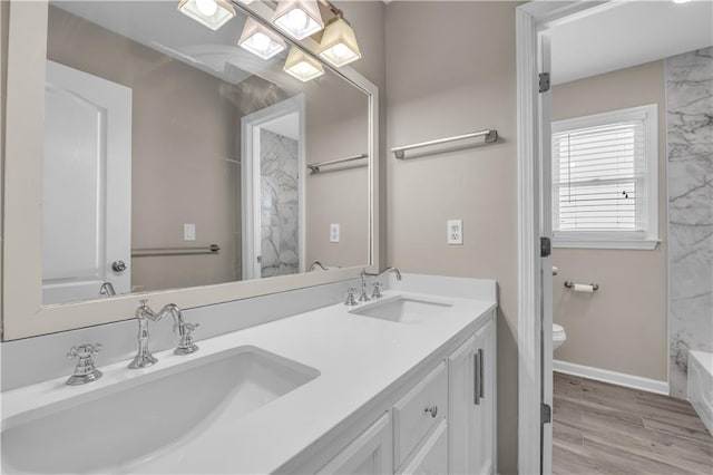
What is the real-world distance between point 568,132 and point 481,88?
1.67 metres

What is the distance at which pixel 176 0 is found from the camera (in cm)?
90

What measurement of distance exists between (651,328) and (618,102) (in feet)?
5.62

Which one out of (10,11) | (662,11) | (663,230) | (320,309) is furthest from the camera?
(663,230)

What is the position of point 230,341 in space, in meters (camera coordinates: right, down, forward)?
(-0.36, 0.30, 0.88)

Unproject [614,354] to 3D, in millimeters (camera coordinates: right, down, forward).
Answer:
(1984, 896, 2398)

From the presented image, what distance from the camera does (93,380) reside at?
64 cm

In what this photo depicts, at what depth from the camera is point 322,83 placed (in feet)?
4.69

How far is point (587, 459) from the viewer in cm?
157

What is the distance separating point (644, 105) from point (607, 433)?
2.26 meters

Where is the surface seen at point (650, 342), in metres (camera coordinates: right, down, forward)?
(2.15, 0.77, 2.28)

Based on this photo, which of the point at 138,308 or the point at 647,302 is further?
the point at 647,302

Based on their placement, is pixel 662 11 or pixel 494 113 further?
pixel 662 11

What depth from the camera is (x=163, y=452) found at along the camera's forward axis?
64cm

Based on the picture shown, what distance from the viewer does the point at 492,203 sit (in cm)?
142

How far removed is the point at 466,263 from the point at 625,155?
1.95 meters

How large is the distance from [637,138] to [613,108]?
0.29 m

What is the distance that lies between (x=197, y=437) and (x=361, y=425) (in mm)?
388

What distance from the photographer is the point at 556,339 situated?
2205 millimetres

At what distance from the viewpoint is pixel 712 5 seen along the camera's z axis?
175cm

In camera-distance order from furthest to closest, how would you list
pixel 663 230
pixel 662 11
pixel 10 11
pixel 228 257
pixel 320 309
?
pixel 663 230, pixel 662 11, pixel 320 309, pixel 228 257, pixel 10 11

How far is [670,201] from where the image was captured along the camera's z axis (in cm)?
220

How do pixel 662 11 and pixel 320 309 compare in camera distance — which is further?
pixel 662 11
